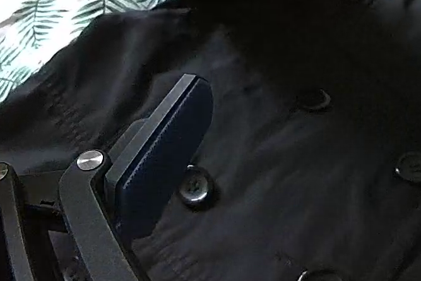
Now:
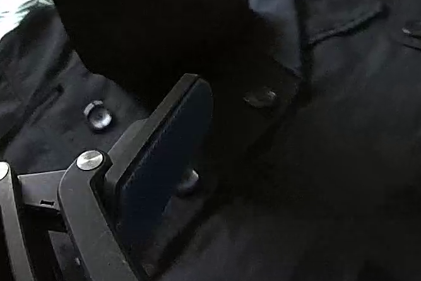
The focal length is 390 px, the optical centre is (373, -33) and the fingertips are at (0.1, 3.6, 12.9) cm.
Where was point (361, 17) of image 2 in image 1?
out of view
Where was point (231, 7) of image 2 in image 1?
[356, 32]
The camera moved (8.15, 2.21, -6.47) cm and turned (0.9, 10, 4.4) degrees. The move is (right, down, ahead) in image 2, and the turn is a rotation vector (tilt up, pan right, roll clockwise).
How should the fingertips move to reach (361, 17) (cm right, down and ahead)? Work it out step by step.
Same point in image 1: out of view, so can't triangulate
Depth by eye ≈ 37.8 cm
Right of the camera = (x − centre x) × depth ÷ focal length = (361 − 373) × 37.8 ÷ 390 = -1.2 cm
Down from the camera = (y − centre y) × depth ÷ focal length = (17 − (-33)) × 37.8 ÷ 390 = 4.8 cm
Offset = (right, down, depth) − fingertips = (-1.2, 4.8, 37.8) − (0.1, 3.6, 12.9) = (-1.3, 1.2, 24.9) cm
Would closing now pinch that exact spot? no
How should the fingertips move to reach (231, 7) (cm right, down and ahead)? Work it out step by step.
Same point in image 1: (356, 32)
Lens distortion: too large to triangulate
Depth by eye ≈ 31.1 cm
Right of the camera ≈ -11.9 cm
Down from the camera ≈ 3.4 cm
Offset = (right, down, depth) − fingertips = (-11.9, 3.4, 31.1) − (0.1, 3.6, 12.9) = (-12.0, -0.2, 18.2) cm
Would closing now pinch that exact spot? no
